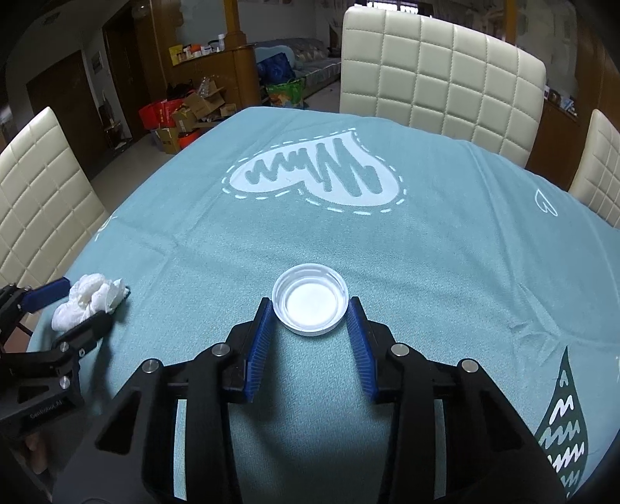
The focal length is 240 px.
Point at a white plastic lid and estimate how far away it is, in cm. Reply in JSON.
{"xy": [310, 294], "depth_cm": 12.8}
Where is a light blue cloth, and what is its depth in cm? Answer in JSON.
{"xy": [459, 249], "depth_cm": 14.8}
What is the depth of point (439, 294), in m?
0.13
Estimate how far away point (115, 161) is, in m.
2.16
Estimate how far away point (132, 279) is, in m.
0.14
